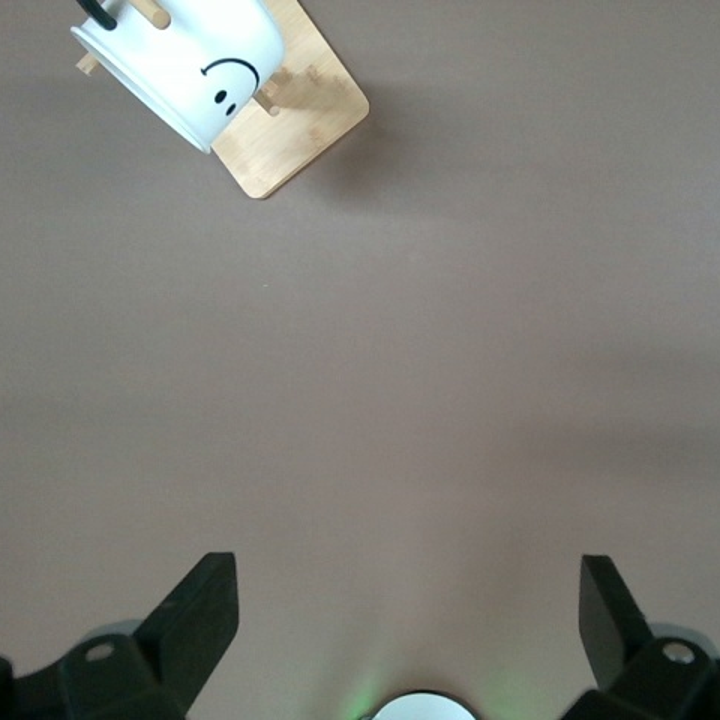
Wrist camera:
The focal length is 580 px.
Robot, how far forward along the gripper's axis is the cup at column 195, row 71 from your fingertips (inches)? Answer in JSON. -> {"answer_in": 7.4}
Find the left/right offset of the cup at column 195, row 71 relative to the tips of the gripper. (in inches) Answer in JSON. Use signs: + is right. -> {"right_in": -5.3}
